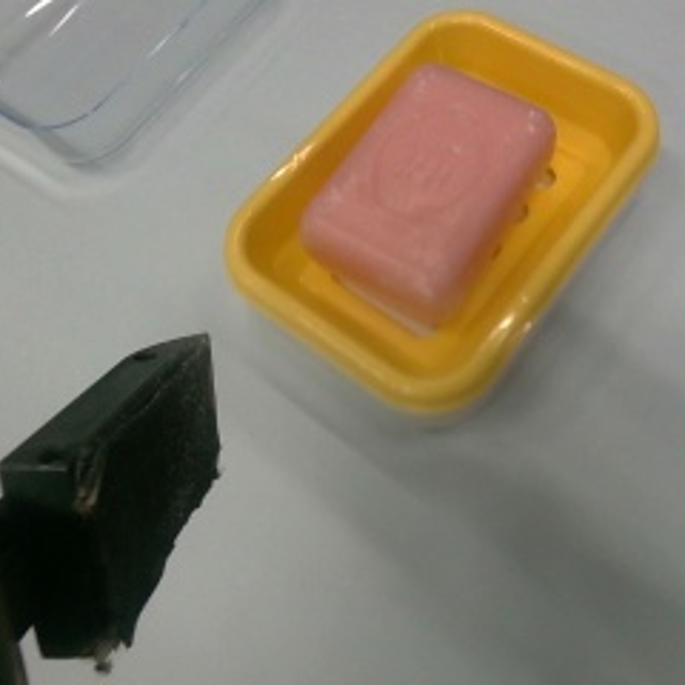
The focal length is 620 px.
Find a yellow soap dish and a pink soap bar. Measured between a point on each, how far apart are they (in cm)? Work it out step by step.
Yellow soap dish: pixel (597, 107), depth ≈ 20.5 cm
Pink soap bar: pixel (412, 209), depth ≈ 18.0 cm
Difference across the image ≈ 7.3 cm
Depth difference = 20.5 − 18.0 = 2.5 cm
Straight-line distance = √(difference across the image² + depth difference²) = √(7.3² + 2.5²) = 7.7 cm
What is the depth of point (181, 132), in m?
0.251
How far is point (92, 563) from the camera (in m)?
0.065
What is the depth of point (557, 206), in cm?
21.1
